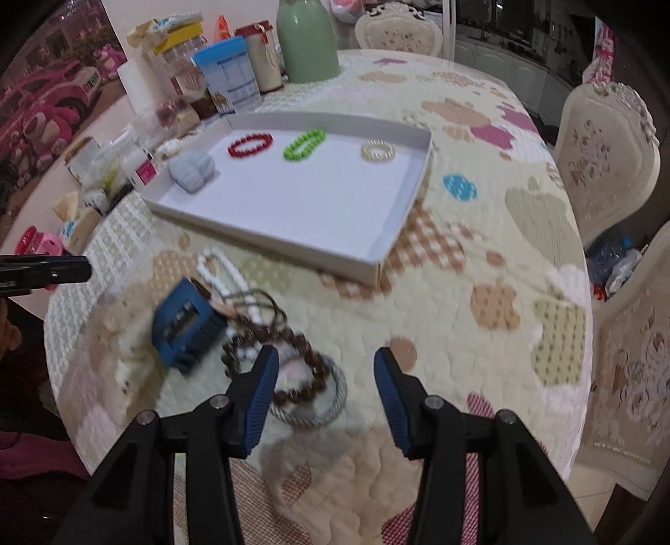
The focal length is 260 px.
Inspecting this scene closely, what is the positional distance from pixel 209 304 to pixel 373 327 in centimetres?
12.3

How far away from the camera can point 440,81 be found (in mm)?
410

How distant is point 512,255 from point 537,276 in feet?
0.104

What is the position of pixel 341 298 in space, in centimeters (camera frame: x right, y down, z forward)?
(1.4, 0.9, 19.6)

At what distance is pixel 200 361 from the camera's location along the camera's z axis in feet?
0.615

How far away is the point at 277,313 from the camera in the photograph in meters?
0.194

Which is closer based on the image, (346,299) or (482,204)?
(346,299)

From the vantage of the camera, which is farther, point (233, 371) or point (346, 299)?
point (346, 299)

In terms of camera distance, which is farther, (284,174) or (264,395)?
(284,174)

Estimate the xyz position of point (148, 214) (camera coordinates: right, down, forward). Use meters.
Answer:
(-0.254, -0.105, 0.300)

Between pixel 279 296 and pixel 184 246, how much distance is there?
13.8 cm

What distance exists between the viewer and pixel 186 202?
0.288 metres

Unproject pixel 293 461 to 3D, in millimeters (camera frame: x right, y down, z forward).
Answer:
(-20, 118, 144)

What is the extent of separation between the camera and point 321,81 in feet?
1.473

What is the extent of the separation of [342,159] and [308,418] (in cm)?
26.7

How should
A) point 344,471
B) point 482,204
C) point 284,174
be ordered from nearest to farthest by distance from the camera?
point 344,471 → point 482,204 → point 284,174

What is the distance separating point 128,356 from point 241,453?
149 mm

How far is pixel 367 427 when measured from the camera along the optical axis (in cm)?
15.0

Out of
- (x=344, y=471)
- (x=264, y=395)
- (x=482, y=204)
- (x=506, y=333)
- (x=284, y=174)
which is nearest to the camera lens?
(x=264, y=395)

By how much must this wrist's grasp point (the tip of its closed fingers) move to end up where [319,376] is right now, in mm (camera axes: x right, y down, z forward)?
(-4, 23, 33)

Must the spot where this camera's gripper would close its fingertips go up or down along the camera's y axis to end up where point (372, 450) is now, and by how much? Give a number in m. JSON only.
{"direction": "down", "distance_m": 0.070}

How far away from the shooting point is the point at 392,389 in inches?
3.51

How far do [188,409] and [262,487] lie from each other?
0.085m

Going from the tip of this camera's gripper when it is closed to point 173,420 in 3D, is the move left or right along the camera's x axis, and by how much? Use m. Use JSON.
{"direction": "left", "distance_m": 0.053}

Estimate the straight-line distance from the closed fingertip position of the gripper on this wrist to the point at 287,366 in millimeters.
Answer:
58

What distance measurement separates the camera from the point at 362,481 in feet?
0.431

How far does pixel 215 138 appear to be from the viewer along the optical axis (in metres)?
0.350
